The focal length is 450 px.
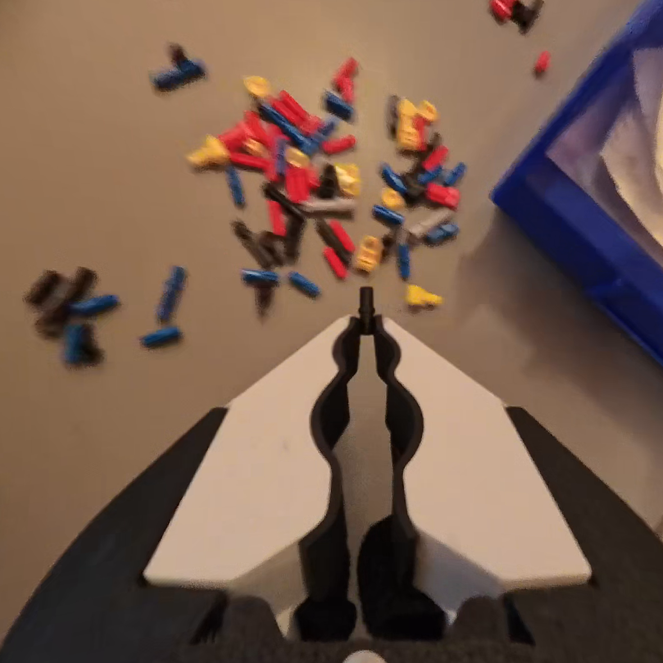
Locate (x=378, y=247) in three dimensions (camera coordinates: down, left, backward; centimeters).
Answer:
(-3.7, -2.4, -21.2)

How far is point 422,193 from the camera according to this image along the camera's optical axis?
0.714 feet

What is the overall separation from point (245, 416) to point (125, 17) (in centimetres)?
20.8

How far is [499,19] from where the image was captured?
9.32 inches

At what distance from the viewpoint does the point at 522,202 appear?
7.28 inches

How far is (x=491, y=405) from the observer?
3.62 inches

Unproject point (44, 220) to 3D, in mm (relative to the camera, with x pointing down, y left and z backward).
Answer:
(-44, 116, -206)

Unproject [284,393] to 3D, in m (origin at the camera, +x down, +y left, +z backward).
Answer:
(0.014, 0.009, -0.100)

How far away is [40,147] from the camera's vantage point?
0.685ft

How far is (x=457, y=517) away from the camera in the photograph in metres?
0.07

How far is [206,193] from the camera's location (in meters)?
0.21

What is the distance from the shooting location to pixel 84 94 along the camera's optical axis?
213mm

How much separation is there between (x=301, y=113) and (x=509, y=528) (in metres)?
0.20

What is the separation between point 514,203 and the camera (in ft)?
0.62
